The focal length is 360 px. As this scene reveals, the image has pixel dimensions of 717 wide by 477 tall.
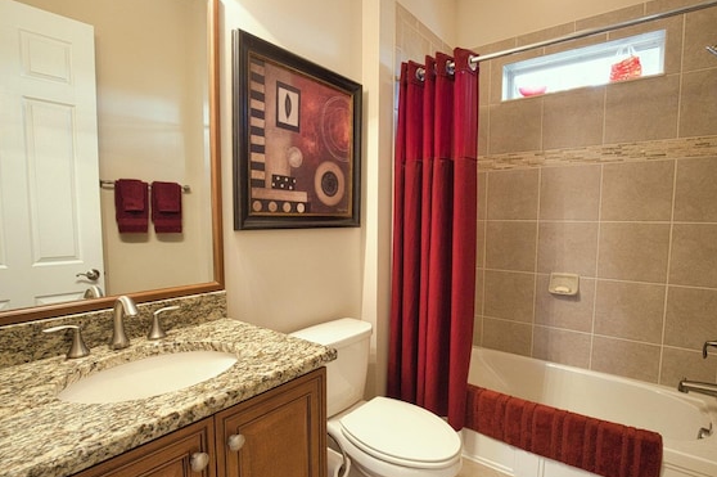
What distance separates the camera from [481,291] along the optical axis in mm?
2464

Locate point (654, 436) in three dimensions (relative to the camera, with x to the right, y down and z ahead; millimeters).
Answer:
(1182, 790, 1403)

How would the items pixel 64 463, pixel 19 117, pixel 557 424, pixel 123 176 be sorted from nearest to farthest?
pixel 64 463 < pixel 19 117 < pixel 123 176 < pixel 557 424

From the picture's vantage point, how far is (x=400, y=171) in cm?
184

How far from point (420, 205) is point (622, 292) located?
128 centimetres

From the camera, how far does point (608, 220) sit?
2030 millimetres

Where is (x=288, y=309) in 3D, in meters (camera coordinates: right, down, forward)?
(-0.30, 0.31, 1.54)

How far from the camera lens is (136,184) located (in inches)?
42.5

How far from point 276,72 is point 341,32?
520 mm

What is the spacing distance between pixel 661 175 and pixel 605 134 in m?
0.35

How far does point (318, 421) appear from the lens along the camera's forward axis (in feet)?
3.15

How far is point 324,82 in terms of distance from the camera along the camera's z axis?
1601 millimetres

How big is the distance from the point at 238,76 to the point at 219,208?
47 centimetres

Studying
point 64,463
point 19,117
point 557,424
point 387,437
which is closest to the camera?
point 64,463

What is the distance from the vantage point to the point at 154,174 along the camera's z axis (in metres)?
1.12

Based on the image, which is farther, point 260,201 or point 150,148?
point 260,201

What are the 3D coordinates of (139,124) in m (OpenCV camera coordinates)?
(-0.66, -0.34, 1.08)

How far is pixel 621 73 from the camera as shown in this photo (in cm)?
202

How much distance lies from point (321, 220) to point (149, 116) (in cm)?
77

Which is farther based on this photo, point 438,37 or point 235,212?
point 438,37

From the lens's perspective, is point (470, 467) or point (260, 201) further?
point (470, 467)

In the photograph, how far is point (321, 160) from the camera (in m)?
1.61

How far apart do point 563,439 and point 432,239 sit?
41.6 inches
